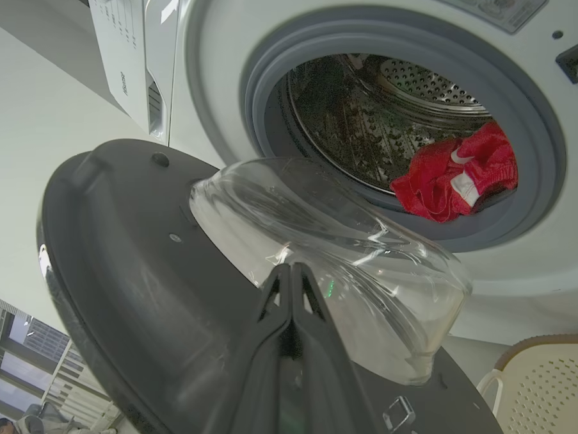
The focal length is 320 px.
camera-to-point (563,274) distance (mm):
345
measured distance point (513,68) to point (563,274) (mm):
268
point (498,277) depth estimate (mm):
414
